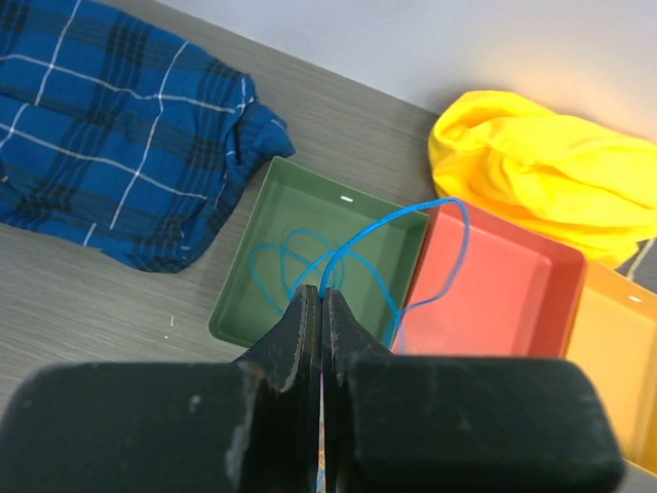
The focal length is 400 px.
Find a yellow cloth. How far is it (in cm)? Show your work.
Pixel: (573, 180)
Edge pixels: (526, 227), (571, 116)
Span in the image = sqrt((571 - 526)^2 + (227 - 116)^2) = 120 px
True span ≈ 13.0 cm
Distance from the camera = focal length * true span / span in the image = 400 * 13.0 / 120 = 43.3 cm
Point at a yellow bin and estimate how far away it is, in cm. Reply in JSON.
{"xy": [612, 344], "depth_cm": 52.1}
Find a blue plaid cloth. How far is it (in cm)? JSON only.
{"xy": [136, 139], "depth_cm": 42.9}
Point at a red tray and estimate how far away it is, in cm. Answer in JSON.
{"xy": [509, 303], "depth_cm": 49.7}
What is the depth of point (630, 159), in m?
0.435
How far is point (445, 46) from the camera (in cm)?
43.8
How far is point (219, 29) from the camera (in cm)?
51.7
